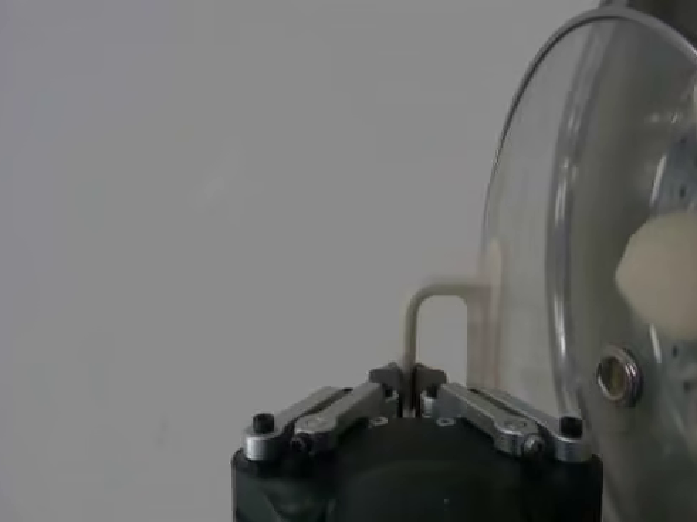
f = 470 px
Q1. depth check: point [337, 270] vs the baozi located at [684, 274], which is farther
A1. point [337, 270]

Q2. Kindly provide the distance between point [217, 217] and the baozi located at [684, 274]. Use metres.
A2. 0.464

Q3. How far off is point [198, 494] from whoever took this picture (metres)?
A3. 0.572

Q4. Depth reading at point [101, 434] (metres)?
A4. 0.578

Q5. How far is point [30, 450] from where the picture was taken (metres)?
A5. 0.587

